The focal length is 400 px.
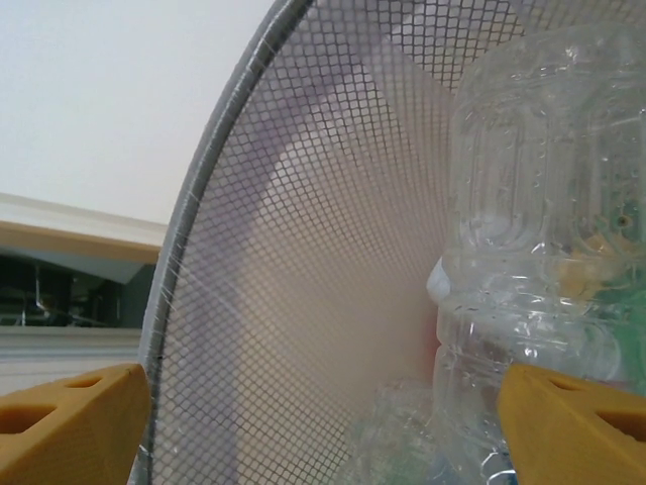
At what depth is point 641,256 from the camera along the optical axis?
0.316 feet

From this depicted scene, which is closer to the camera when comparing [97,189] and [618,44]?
[618,44]

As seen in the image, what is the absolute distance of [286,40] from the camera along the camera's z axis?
11.9 cm

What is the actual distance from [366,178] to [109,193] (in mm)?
489

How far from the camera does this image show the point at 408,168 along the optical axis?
6.24 inches

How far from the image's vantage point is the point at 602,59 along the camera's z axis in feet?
0.322

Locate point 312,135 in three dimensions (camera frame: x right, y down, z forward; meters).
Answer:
(-0.003, -0.037, 0.141)

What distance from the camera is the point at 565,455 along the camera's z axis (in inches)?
2.74

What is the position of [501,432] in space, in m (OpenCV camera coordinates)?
(0.048, 0.051, 0.105)

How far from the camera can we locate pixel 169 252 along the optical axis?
0.144 m

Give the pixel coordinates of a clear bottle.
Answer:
(535, 254)

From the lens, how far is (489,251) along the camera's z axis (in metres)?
0.111

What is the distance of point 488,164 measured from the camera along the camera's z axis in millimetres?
111

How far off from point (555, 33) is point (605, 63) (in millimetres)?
15

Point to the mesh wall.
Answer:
[304, 202]

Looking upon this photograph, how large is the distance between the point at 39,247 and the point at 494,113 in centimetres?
68.1

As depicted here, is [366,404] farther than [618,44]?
Yes

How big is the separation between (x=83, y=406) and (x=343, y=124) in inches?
4.37
